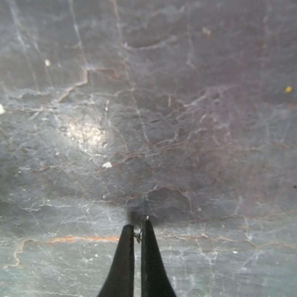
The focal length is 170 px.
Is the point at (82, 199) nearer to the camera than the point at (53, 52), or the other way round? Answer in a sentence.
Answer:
That's the point at (53, 52).
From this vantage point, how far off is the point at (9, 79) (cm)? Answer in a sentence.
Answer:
The depth is 6.2 cm.
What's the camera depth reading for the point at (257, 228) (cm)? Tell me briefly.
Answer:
Somewhere near 9.9 cm.
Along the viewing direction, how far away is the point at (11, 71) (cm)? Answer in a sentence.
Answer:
The camera is 6.0 cm from the point at (11, 71).
